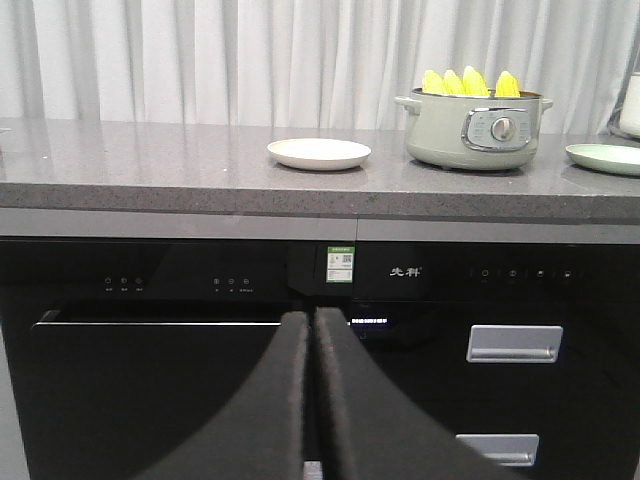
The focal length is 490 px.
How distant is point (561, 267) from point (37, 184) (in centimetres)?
84.0

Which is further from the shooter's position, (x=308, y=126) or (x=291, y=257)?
(x=308, y=126)

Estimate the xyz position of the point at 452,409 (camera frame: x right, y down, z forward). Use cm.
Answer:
(26.5, 35.1, 92.2)

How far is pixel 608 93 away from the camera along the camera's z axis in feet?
4.441

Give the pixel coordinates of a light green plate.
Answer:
[604, 157]

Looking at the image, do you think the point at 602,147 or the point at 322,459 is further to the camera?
the point at 602,147

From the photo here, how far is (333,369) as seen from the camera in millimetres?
89

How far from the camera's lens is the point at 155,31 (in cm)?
127.2

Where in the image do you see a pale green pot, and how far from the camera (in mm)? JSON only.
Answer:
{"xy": [470, 129], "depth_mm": 843}

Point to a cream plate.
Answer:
(317, 153)

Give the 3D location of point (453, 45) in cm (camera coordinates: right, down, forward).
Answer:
(37.4, -44.9, 129.2)

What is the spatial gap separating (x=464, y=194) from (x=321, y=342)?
71.7 centimetres

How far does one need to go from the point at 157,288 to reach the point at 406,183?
443 mm

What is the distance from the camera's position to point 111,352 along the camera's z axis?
2.786 ft

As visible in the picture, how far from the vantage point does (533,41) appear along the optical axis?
1.298m

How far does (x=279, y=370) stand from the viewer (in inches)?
3.45

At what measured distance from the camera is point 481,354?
0.885 metres

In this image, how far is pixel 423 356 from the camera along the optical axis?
2.897 feet

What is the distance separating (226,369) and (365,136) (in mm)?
673

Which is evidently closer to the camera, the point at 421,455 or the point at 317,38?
the point at 421,455
